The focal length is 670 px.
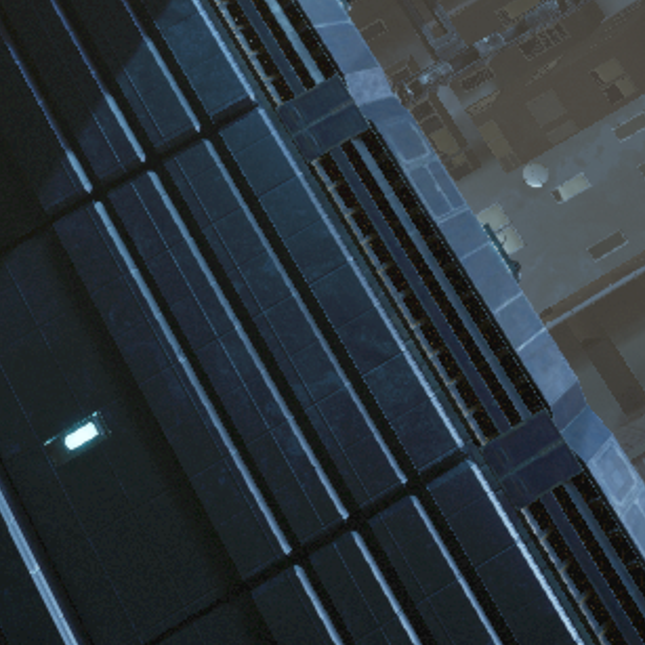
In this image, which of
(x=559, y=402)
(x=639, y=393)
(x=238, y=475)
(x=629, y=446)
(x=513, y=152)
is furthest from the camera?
(x=513, y=152)

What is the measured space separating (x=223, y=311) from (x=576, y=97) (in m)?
23.0

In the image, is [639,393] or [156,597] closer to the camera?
[156,597]

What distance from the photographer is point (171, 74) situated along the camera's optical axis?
9949mm

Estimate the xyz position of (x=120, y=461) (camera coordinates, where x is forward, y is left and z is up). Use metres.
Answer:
(9.90, 2.91, -1.95)

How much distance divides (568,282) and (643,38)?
1174 cm

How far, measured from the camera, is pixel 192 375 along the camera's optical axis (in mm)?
9770

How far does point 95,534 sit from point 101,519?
218 mm

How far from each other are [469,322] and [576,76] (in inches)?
845

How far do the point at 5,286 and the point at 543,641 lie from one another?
910cm

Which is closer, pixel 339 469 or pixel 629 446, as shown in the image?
pixel 339 469

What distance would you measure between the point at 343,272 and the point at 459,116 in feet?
49.1

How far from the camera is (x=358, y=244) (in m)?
10.5

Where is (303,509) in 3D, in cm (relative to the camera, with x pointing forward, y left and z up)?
(966, 27, -255)

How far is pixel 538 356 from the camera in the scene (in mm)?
10471

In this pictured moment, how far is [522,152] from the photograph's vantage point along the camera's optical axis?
1065 inches

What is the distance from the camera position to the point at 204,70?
9859mm

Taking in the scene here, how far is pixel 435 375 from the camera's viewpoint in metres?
10.5

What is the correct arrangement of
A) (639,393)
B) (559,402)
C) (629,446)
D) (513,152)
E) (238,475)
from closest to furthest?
1. (238,475)
2. (559,402)
3. (629,446)
4. (639,393)
5. (513,152)

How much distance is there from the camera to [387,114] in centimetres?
1068

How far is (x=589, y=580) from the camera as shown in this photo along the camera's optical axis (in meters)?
10.0

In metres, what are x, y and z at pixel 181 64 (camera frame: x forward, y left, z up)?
(9.87, 2.15, 3.96)

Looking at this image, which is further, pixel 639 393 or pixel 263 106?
pixel 639 393
